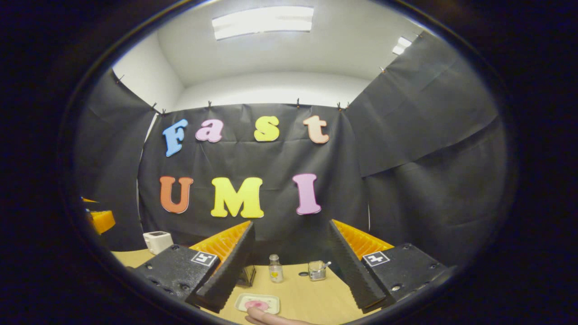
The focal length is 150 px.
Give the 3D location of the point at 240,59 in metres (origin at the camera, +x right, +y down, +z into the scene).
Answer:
(-0.808, -1.950, 1.657)

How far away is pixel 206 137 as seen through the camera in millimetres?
985

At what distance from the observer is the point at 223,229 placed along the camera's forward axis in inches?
30.62

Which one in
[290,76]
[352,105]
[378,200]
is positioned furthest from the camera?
[290,76]

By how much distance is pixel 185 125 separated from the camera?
0.98 meters

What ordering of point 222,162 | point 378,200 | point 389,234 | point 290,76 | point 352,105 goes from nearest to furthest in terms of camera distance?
1. point 389,234
2. point 378,200
3. point 222,162
4. point 352,105
5. point 290,76

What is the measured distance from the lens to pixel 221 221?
0.80 meters

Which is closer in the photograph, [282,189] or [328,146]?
[282,189]

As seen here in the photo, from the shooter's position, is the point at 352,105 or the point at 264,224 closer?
the point at 264,224

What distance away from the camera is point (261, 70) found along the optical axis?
1.99 meters

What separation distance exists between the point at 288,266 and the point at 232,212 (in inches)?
20.29

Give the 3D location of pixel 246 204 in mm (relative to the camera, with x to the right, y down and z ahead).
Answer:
(-273, 281, 869)

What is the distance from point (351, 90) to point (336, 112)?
1.37m

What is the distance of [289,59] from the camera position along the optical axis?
1.85 m

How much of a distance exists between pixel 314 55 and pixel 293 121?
6.056ft

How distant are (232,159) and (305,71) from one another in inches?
91.90

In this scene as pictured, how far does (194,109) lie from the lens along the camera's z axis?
1.07m

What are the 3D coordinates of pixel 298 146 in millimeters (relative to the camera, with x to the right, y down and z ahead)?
(62, -150, 1052)

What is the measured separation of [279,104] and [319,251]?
1.38 meters

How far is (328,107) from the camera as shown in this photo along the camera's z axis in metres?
1.29

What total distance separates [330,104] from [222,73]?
1982 millimetres

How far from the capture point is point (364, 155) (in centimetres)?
100.0

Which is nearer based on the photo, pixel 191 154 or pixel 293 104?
pixel 191 154
